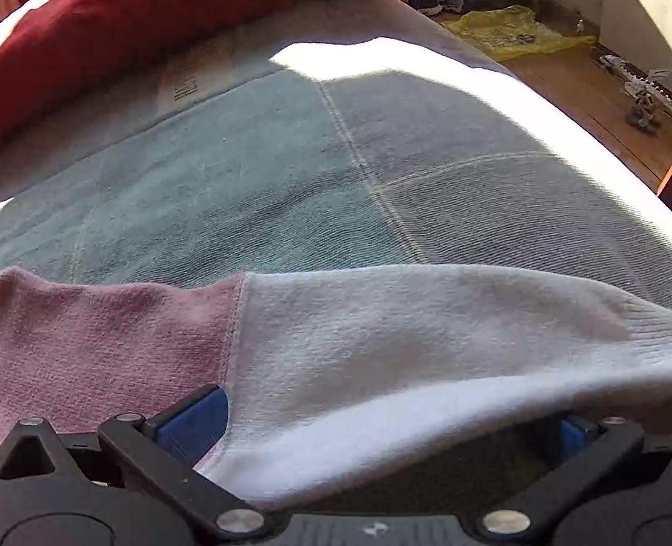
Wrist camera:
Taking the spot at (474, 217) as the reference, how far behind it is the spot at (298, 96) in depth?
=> 109 mm.
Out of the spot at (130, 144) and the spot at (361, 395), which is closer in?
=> The spot at (361, 395).
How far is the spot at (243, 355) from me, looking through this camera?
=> 180 mm.
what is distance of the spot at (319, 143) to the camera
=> 272 mm.
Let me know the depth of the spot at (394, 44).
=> 365 mm.
